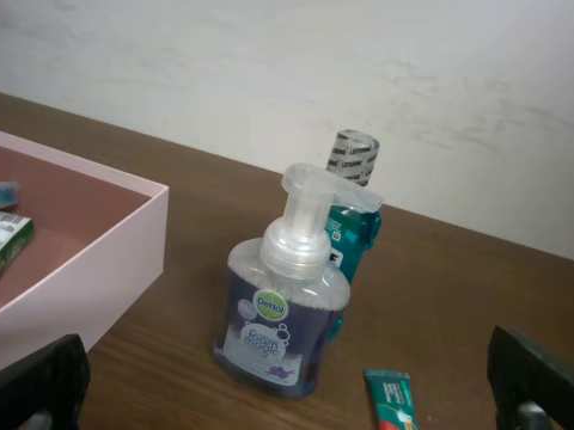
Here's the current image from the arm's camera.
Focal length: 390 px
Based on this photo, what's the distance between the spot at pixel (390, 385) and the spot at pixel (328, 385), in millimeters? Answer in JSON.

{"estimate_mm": 47}

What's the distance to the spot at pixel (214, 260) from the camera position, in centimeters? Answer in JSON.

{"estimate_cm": 40.0}

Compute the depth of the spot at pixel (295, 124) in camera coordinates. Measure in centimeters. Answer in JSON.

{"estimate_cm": 60.9}

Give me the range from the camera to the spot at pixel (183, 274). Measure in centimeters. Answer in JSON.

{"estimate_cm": 37.2}

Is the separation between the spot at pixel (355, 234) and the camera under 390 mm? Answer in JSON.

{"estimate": true}

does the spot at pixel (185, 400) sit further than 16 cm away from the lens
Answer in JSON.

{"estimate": true}

